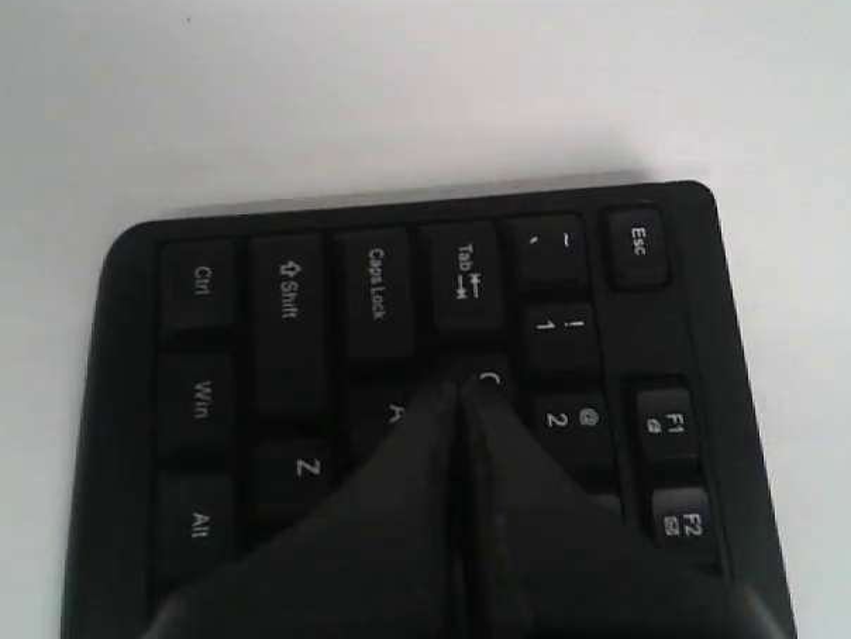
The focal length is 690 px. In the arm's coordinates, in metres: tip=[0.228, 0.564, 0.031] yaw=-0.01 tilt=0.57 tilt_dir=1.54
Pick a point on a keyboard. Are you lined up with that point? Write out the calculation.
Keyboard: pixel (264, 343)
Going straight down, the gripper lands at: (450, 457)
Offset right in the image ≈ -0.039 m
Offset up in the image ≈ 0.023 m
Image right, in the arm's axes = (cos(yaw), sin(yaw)) = (cos(-0.01), sin(-0.01)) = (1.000, -0.010)
Image up, in the arm's axes = (-sin(yaw), cos(yaw)) = (0.010, 1.000)
Move = offset right × image right + offset up × image up = -0.039 × (1.000, -0.010) + 0.023 × (0.010, 1.000) = (-0.039, 0.023) m
New position = tip + move = (0.228, 0.564) + (-0.039, 0.023) = (0.189, 0.587) m
Distance to move = √((-0.039)² + 0.023²) = 0.045 m
Lined up (within 0.02 m)? 0.045 ≥ 0.02, so no
